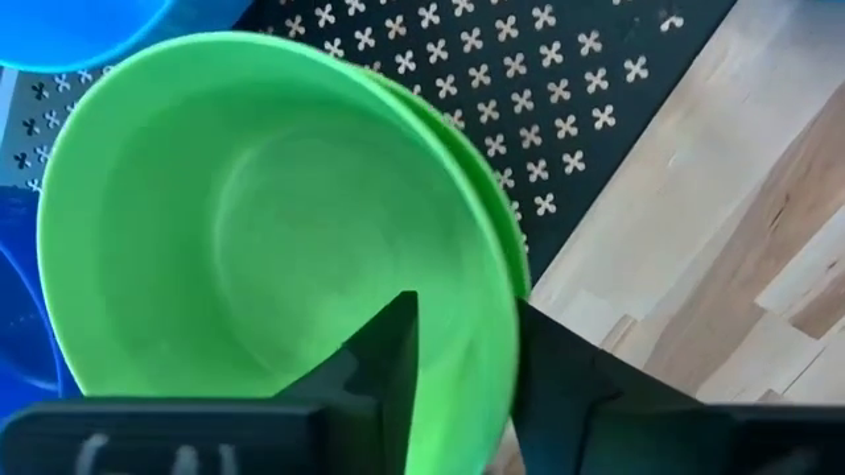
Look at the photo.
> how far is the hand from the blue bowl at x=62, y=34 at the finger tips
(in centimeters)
approx. 15.7 centimeters
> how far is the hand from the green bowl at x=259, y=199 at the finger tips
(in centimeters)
approx. 7.8 centimeters
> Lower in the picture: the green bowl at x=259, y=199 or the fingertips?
the fingertips
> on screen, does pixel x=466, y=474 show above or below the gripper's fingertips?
below
